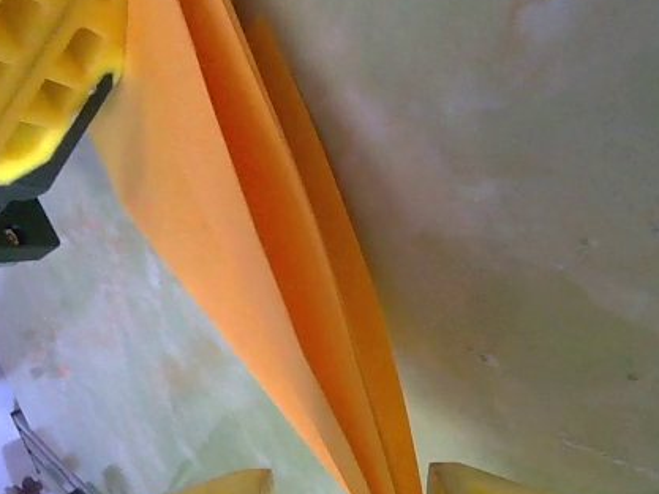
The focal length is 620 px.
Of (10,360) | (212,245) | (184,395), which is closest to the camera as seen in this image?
(212,245)

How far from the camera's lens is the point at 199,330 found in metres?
0.170

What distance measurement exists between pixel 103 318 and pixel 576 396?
0.201 metres

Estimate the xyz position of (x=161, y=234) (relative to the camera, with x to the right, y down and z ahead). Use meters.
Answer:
(-0.041, -0.003, 0.153)

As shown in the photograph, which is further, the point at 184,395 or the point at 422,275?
the point at 184,395

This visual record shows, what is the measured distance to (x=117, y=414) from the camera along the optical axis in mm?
282

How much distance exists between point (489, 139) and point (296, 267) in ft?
0.127

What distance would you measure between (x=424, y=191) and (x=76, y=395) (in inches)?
12.31

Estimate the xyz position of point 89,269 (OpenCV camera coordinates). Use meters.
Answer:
(-0.090, 0.008, 0.230)

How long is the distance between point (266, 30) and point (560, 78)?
0.052m

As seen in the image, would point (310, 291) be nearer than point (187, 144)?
Yes

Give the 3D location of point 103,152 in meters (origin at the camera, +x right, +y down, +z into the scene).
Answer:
(-0.061, -0.026, 0.167)

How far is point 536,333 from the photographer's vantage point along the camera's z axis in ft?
0.267

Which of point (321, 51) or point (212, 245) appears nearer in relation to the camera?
point (321, 51)

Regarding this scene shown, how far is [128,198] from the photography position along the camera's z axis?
0.163 m

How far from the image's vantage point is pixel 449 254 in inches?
3.47

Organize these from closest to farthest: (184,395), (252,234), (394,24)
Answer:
(394,24) → (252,234) → (184,395)

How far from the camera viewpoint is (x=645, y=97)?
6.0cm

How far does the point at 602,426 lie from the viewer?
0.258ft

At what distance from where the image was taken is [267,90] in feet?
0.336

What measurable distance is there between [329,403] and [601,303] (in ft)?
0.148

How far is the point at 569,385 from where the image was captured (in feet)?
0.263

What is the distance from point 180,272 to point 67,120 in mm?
44
